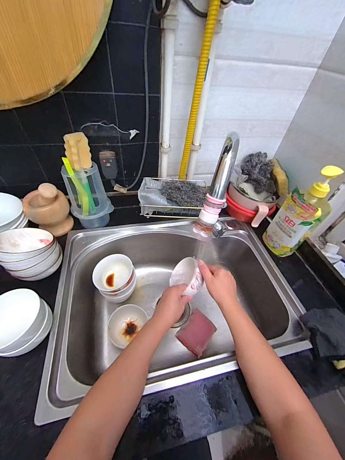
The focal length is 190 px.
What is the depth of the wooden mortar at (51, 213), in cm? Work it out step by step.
Endpoints: (31, 192), (70, 230)
True span: about 15.3 cm
Span in pixels = sqrt((70 - 31)^2 + (230 - 192)^2) = 54 px
Depth = focal length * true span / span in pixels = 190 * 15.3 / 54 = 53.8 cm
